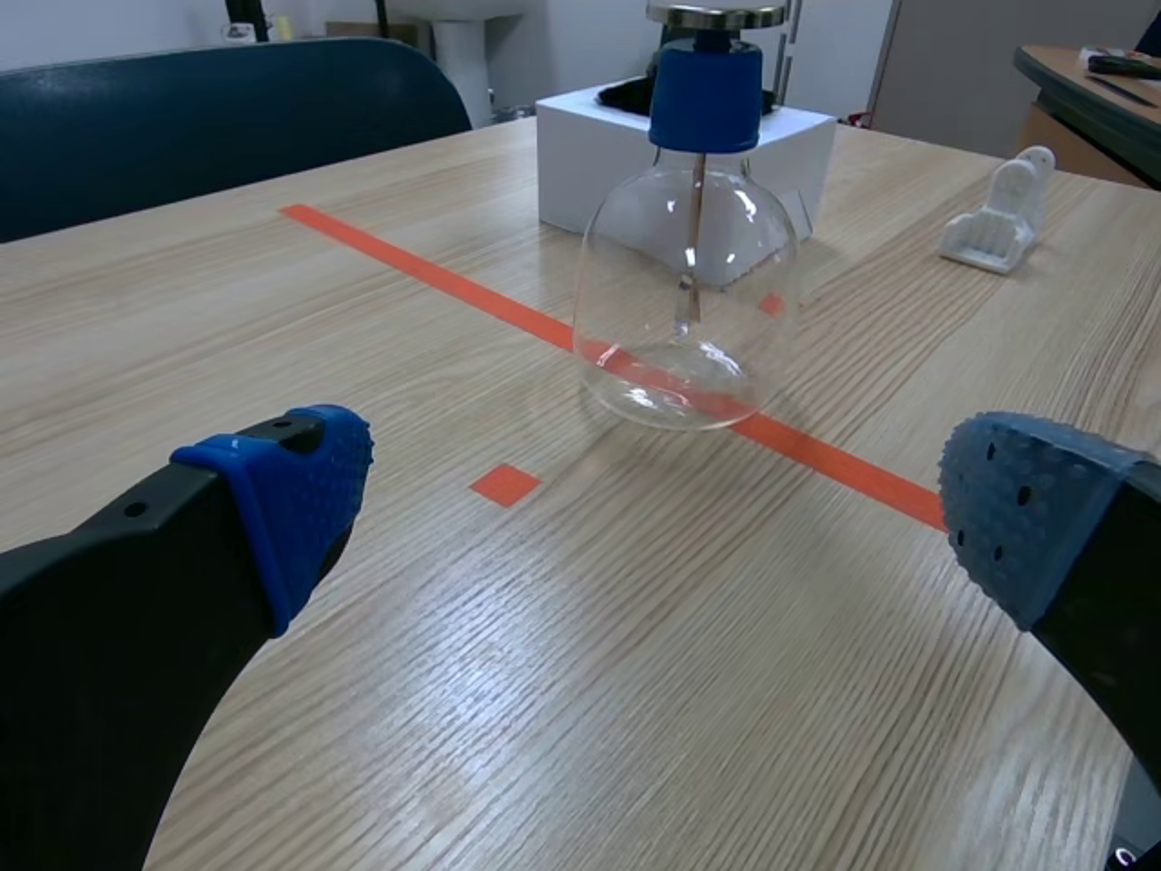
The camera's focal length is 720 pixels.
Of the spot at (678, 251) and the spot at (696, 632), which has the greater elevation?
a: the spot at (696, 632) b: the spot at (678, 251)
b
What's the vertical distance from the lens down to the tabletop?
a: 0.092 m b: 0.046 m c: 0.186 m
c
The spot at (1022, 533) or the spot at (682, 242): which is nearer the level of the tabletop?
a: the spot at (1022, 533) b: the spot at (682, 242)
b
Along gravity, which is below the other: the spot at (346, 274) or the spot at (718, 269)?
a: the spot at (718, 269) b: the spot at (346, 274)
b
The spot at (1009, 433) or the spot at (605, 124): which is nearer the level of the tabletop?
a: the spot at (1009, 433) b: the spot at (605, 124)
b
